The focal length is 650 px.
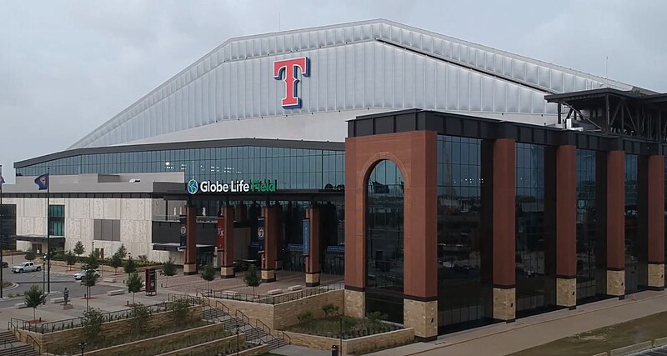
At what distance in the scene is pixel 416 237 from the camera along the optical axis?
4562 cm

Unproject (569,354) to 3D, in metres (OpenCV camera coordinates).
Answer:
(14.96, 11.19, 41.19)

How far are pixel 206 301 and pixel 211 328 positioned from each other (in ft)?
18.4

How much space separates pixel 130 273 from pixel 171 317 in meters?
21.8

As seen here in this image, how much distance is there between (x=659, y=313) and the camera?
55812mm

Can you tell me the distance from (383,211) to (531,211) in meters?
14.7

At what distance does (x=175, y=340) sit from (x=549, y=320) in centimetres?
2947

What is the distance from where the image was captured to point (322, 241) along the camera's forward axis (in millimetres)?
71625

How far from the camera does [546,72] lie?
245 ft

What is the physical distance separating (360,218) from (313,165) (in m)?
23.2

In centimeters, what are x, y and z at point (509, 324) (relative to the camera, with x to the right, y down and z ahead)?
(1370, 1145, 5078)

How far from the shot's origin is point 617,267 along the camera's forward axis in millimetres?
62406

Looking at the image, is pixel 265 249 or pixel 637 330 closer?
pixel 637 330

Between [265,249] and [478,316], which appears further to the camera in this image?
[265,249]

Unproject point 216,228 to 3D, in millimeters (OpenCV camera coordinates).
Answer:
(-13853, 5916, 76938)

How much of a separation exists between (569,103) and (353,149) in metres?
27.4

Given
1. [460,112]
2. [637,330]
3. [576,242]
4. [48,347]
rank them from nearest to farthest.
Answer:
[48,347]
[637,330]
[576,242]
[460,112]

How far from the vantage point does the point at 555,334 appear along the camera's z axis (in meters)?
47.3

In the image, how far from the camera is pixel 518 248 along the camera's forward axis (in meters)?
53.9

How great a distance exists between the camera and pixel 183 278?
69312 mm

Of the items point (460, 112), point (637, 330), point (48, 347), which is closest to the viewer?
point (48, 347)

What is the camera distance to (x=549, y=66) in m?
74.8

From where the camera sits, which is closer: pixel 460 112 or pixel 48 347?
pixel 48 347
